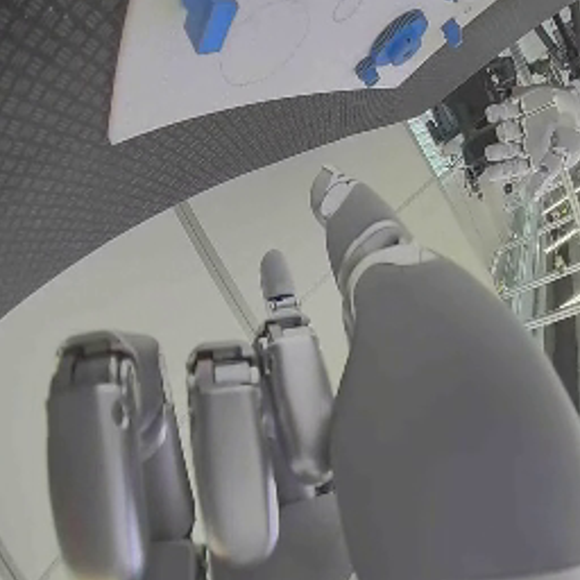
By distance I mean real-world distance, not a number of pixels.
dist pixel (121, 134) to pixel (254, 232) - 38.5 inches.
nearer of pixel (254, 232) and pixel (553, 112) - Pixel (553, 112).
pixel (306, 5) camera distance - 6.3 inches.
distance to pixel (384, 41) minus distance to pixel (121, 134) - 2.8 inches.
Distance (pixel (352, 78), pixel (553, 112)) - 9.9 inches.
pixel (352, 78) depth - 11.8 inches.
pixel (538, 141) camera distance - 11.0 inches.
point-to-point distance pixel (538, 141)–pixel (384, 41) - 8.9 inches.
